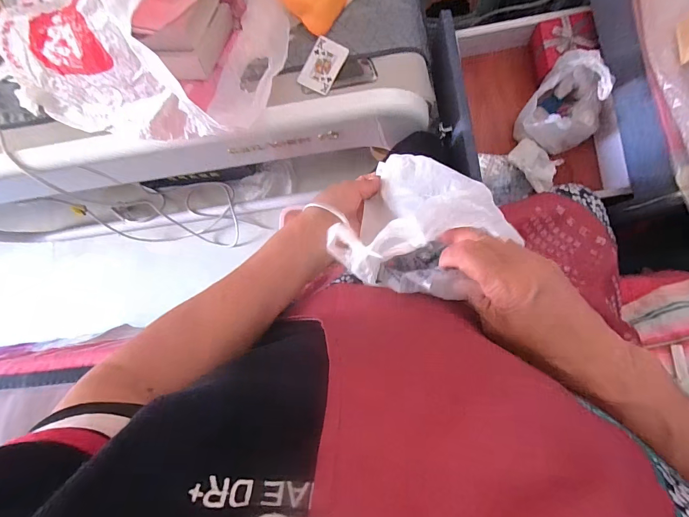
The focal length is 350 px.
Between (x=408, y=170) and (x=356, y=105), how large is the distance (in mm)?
266

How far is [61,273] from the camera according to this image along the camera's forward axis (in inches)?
43.95

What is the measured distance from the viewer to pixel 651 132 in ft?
1.68

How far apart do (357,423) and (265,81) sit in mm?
548

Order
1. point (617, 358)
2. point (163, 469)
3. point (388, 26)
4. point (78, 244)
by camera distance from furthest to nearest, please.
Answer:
point (78, 244), point (388, 26), point (617, 358), point (163, 469)

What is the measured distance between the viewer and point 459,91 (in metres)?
0.61

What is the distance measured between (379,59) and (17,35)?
50.6 centimetres

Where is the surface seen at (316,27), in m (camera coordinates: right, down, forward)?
(-0.046, -0.380, 0.577)

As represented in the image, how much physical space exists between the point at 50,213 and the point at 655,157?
4.536 feet

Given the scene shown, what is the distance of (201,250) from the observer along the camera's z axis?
1017 millimetres

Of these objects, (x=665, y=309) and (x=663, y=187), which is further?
(x=663, y=187)

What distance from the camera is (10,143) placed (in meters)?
0.58

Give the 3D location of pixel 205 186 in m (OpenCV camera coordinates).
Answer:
(-0.389, -0.202, 0.980)

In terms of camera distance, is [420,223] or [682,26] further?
[682,26]

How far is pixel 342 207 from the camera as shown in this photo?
0.37 metres

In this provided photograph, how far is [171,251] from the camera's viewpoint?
1031 millimetres

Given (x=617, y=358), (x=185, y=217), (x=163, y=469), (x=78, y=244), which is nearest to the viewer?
(x=163, y=469)

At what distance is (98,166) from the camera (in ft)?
2.15

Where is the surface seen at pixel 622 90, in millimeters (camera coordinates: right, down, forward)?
(448, -272, 565)

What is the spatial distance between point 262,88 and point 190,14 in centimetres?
13.9

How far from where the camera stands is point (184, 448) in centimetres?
14.8

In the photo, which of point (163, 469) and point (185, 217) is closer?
point (163, 469)

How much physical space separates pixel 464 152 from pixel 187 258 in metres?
0.82
